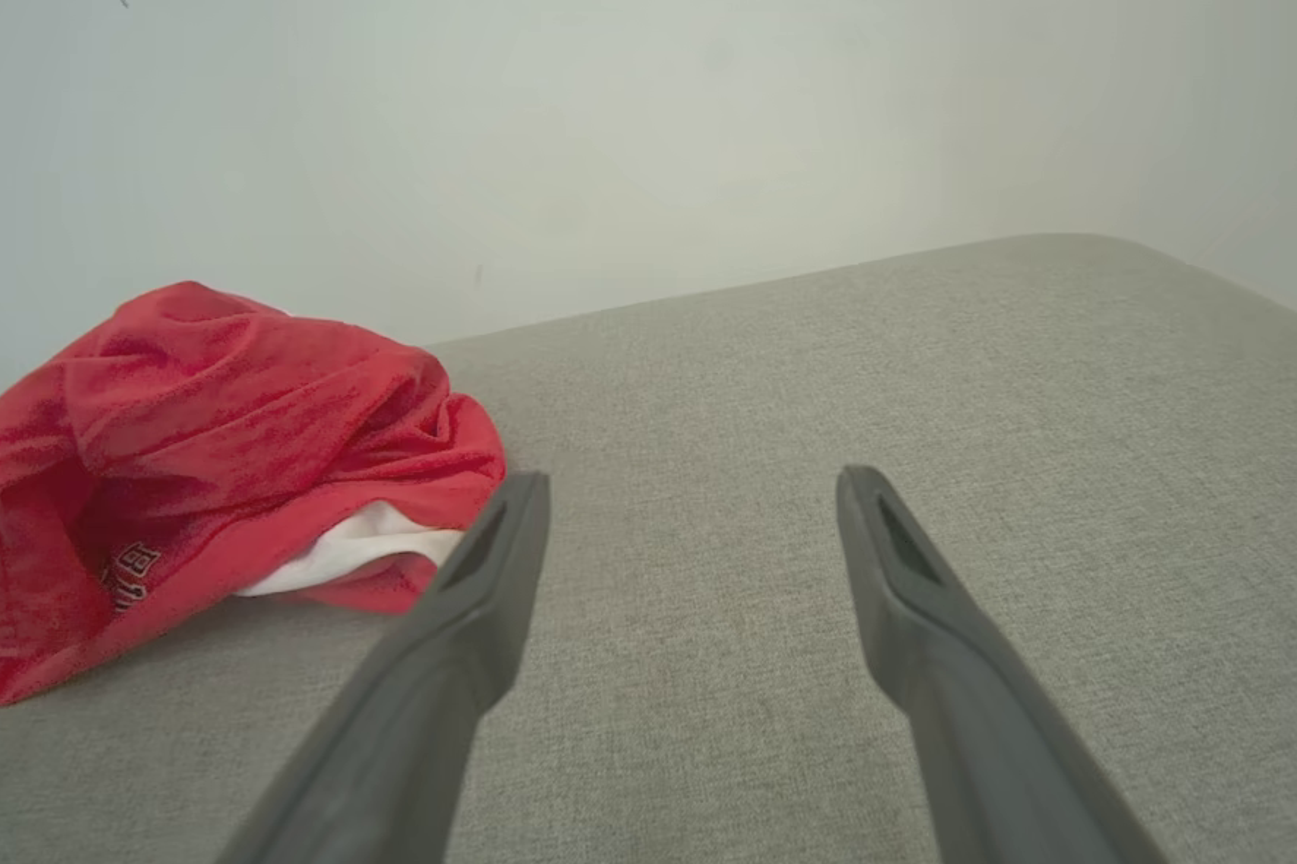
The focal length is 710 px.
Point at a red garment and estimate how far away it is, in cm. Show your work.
Location: (221, 421)
Edge pixels: (99, 326), (207, 606)
Apparent span = √((207 - 99)² + (606 - 326)²) = 300 px
Physical span ≈ 9.3 cm
Distance from the camera = focal length × physical span / apparent span = 710 × 9.3 / 300 = 22.0 cm
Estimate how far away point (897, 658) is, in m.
0.085
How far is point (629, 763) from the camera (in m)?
0.193
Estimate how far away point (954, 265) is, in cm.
46.4
